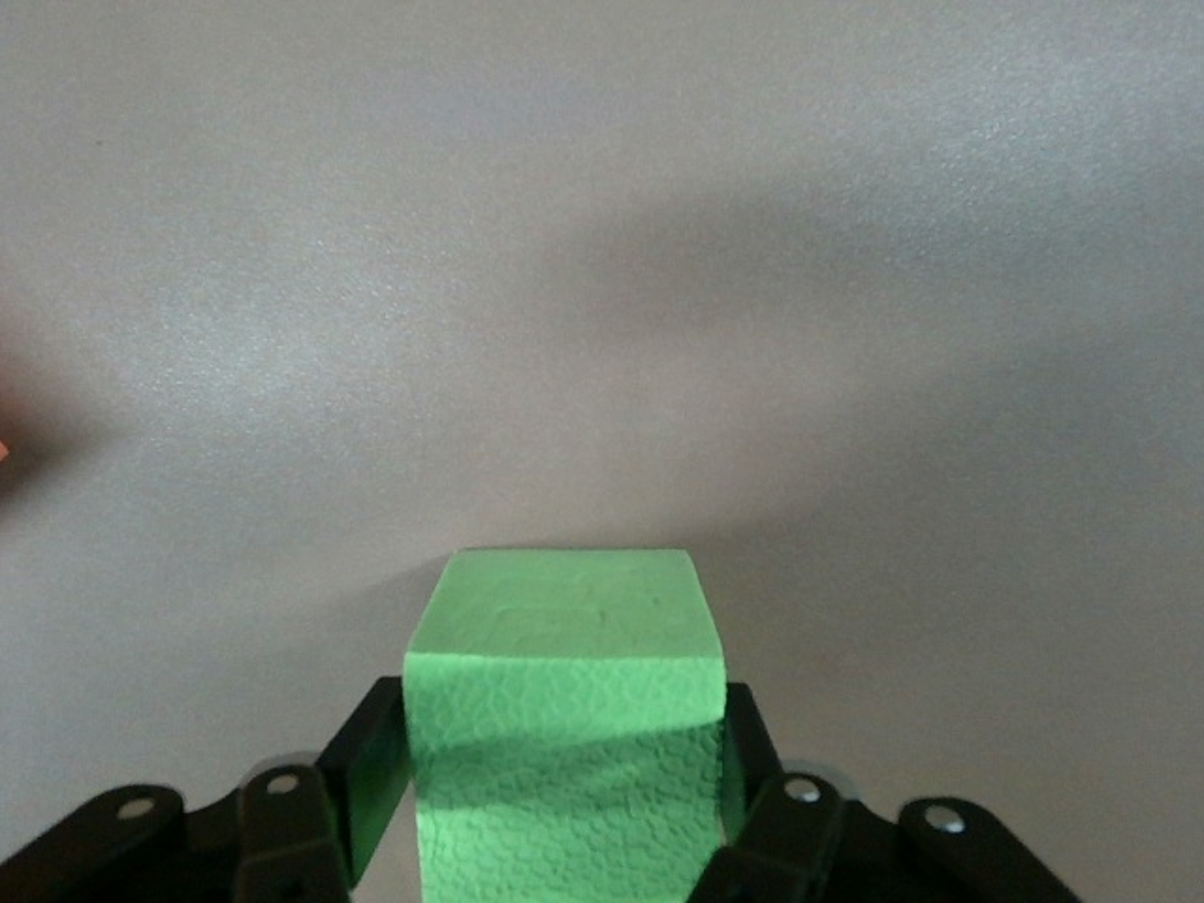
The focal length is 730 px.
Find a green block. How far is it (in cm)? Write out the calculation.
Position in the image: (567, 685)
Edge pixels: (409, 726), (719, 726)
Apparent size = 719 - 409 = 310 px
Real size ≈ 5.8 cm
Depth = focal length × real size / apparent size = 730 × 5.8 / 310 = 13.7 cm
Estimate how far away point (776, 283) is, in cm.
17.6
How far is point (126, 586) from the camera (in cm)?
19.4
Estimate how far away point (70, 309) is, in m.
0.178
